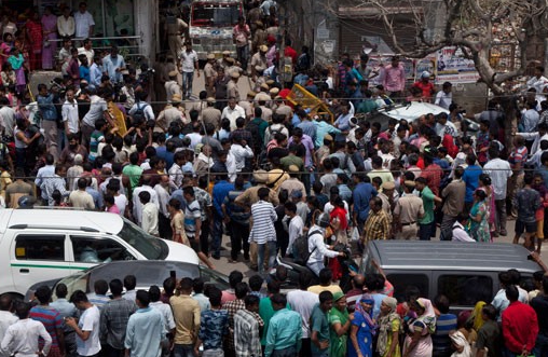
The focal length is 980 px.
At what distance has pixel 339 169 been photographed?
16.4 meters

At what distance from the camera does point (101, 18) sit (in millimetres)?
24680

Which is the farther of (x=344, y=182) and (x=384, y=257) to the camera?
(x=344, y=182)

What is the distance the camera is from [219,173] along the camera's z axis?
1637 centimetres

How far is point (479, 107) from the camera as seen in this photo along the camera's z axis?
2379cm

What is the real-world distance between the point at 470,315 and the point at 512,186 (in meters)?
7.29

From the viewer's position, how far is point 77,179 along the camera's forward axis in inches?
637

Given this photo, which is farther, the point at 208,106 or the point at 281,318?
the point at 208,106

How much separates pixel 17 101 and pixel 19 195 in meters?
5.11

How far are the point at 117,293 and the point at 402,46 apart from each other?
16.2 m

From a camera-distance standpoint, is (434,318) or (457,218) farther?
(457,218)

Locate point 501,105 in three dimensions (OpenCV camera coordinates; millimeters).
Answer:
(4550, -1470, 19853)

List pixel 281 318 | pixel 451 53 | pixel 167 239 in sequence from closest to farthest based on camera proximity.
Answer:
pixel 281 318 < pixel 167 239 < pixel 451 53

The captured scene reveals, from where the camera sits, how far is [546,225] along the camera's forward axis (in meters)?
17.2

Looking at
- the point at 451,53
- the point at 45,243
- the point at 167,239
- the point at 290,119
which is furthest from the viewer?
the point at 451,53

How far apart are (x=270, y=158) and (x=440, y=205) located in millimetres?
2967

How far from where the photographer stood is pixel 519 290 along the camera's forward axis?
11369mm

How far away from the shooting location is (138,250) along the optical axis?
43.9ft

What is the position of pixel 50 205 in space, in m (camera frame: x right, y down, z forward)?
(-3.70, 0.45, 16.16)

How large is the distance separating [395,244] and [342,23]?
45.0 ft

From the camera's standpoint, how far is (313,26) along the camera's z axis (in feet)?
85.5

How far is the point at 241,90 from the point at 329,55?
2634mm

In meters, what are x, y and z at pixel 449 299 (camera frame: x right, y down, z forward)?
(2.10, 1.45, 11.82)
